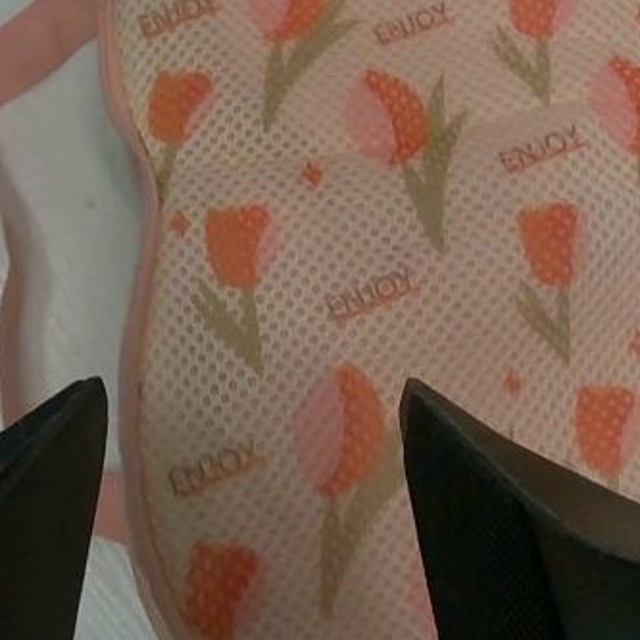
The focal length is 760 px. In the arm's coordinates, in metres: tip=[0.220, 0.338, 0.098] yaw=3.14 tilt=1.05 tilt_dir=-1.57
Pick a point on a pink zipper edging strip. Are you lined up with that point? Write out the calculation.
Pink zipper edging strip: at (10, 225)
Going straight down, the gripper lands at: (249, 384)
Error right in the picture ≈ -0.077 m
Error up in the picture ≈ 0.053 m
Picture right, in the arm's axes = (cos(yaw), sin(yaw)) = (cos(3.14), sin(3.14)) = (-1.000, 0.002)
Picture up, in the arm's axes = (-sin(yaw), cos(yaw)) = (-0.002, -1.000)
Move = error right × picture right + error up × picture up = -0.077 × (-1.000, 0.002) + 0.053 × (-0.002, -1.000) = (0.077, -0.053) m
New position = tip + move = (0.220, 0.338) + (0.077, -0.053) = (0.297, 0.285) m
Distance to move = √(0.077² + (-0.053)²) = 0.093 m
Lined up (within 0.02 m)? 0.093 ≥ 0.02, so no
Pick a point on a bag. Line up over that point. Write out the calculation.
Bag: at (431, 198)
Going straight down, the gripper lands at: (249, 384)
Error right in the picture ≈ 0.045 m
Error up in the picture ≈ 0.046 m
Picture right, in the arm's axes = (cos(yaw), sin(yaw)) = (cos(3.14), sin(3.14)) = (-1.000, 0.002)
Picture up, in the arm's axes = (-sin(yaw), cos(yaw)) = (-0.002, -1.000)
Move = error right × picture right + error up × picture up = 0.045 × (-1.000, 0.002) + 0.046 × (-0.002, -1.000) = (-0.045, -0.046) m
New position = tip + move = (0.220, 0.338) + (-0.045, -0.046) = (0.175, 0.292) m
Distance to move = √((-0.045)² + (-0.046)²) = 0.064 m
Lined up before moving (within 0.02 m)? 0.064 ≥ 0.02, so no
